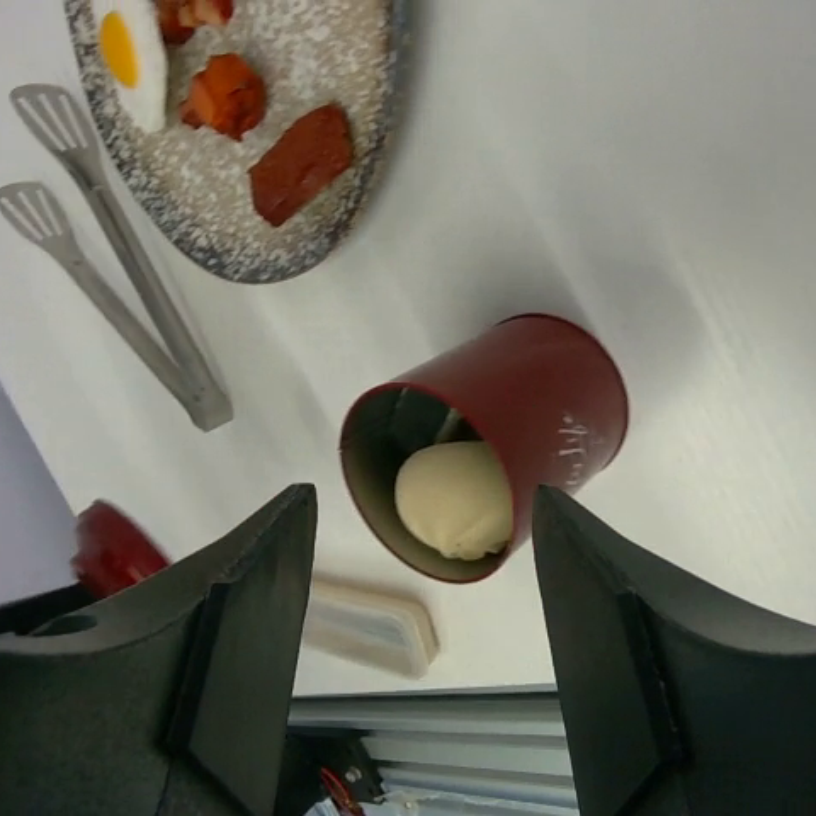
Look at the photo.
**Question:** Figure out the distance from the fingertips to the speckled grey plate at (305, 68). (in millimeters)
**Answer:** 270

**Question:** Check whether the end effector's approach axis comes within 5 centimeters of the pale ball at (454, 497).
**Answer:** No.

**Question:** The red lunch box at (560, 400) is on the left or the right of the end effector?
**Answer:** right

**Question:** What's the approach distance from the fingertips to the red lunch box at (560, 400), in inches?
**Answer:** 3.6

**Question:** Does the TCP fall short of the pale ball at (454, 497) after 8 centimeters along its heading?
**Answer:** No.

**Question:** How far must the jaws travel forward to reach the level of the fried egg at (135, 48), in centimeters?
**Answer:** 31.3

